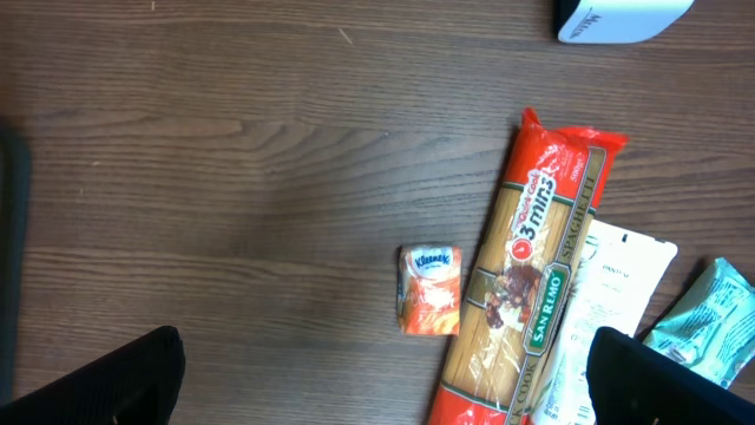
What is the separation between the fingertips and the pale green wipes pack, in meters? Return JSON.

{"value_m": 0.373}

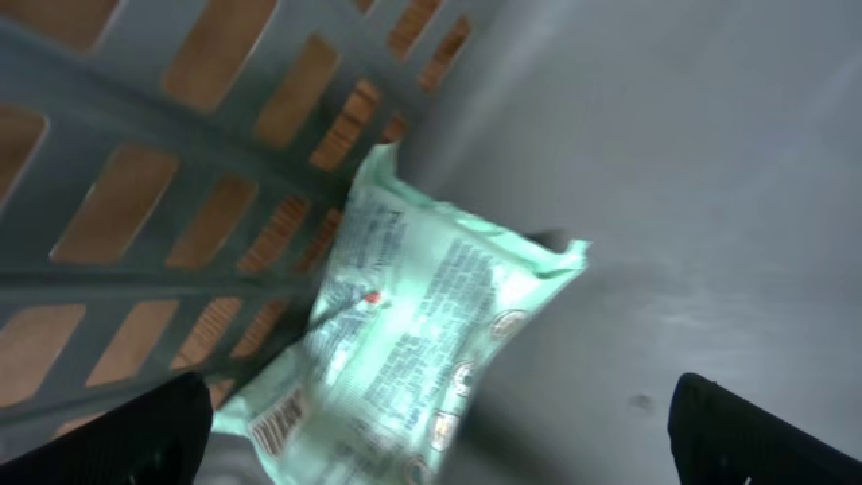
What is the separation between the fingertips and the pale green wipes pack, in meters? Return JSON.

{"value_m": 0.037}

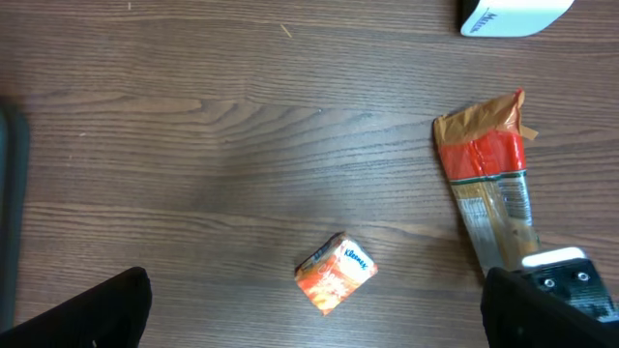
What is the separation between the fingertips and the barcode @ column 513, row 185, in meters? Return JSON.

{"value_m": 0.271}

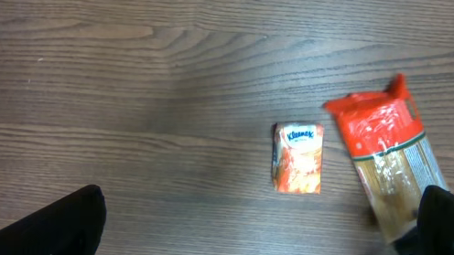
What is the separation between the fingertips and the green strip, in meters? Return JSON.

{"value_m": 0.295}

